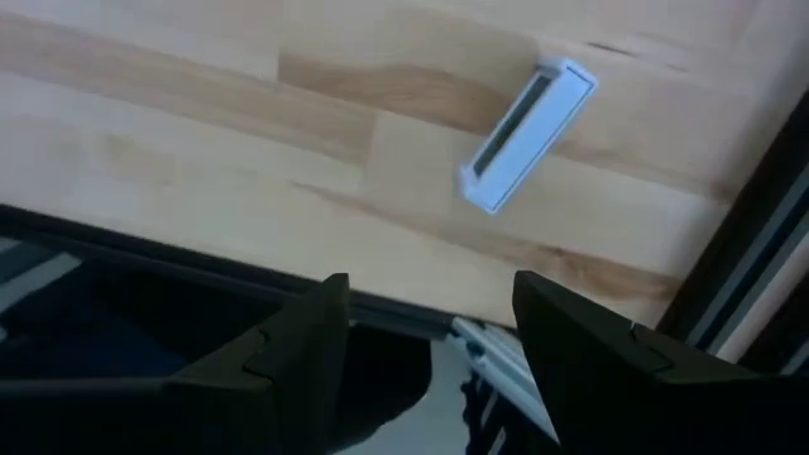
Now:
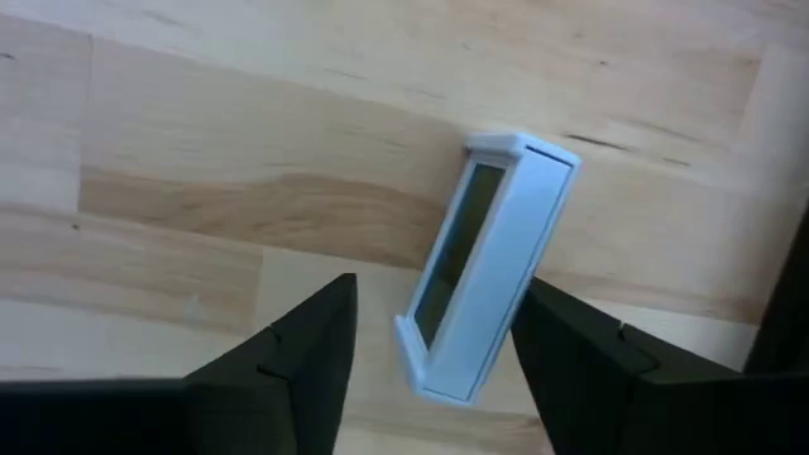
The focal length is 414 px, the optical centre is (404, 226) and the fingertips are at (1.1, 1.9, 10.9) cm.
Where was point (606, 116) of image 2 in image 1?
[627, 32]
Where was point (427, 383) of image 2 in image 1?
[472, 194]
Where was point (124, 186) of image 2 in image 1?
[302, 66]
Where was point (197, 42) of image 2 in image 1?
out of view
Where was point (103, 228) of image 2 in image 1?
[289, 92]
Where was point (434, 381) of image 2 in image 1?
[476, 194]
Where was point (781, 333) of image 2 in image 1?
[739, 215]
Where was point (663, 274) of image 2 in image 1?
[658, 156]
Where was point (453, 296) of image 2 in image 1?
[495, 155]
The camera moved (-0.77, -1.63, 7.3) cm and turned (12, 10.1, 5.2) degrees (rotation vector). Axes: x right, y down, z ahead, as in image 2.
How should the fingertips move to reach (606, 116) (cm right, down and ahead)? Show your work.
Match in image 1: (627, 32)
Lens distortion: small
With the camera's turn undone = (627, 32) rotated by (-12, -10.1, -5.2) degrees = (516, 125)
Disparity in x = 516 - 606 = -90 px
Pixels from centre = 516 - 404 = 112 px
Depth = (focal length * move right - pixels from centre * move ahead) / disparity = (414 * (-0.77) - 112 * 7.3) / (-90) = (-318.78 - 817.6) / (-90) = -1136.38 / (-90) = 12.6 cm
Right of the camera = (x - centre x) * depth / focal length = (606 - 404) * 12.6 / 414 = 6.1 cm
Down from the camera = (y - centre y) * depth / focal length = (116 - 226) * 12.6 / 414 = -3.3 cm
Offset = (right, down, depth) - fingertips = (6.1, -3.3, 12.6) - (1.1, 1.9, 10.9) = (5.0, -5.2, 1.7) cm
Between the fingers? no
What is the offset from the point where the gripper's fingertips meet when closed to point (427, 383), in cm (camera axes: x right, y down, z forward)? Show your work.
Match in image 1: (472, 194)
Lens distortion: small
With the camera's turn undone = (472, 194) rotated by (-12, -10.1, -5.2) degrees = (399, 278)
Disparity in y = 278 - 383 = -105 px
Pixels from centre = 278 - 226 = 52 px
Depth = (focal length * move down - pixels from centre * move ahead) / disparity = (414 * (-1.63) - 52 * 7.3) / (-105) = (-674.82 - 379.6) / (-105) = -1054.42 / (-105) = 10.0 cm
Right of the camera = (x - centre x) * depth / focal length = (427 - 404) * 10.0 / 414 = 0.6 cm
Down from the camera = (y - centre y) * depth / focal length = (383 - 226) * 10.0 / 414 = 3.8 cm
Offset = (right, down, depth) - fingertips = (0.6, 3.8, 10.0) - (1.1, 1.9, 10.9) = (-0.5, 1.9, -0.9) cm
Between the fingers? maybe
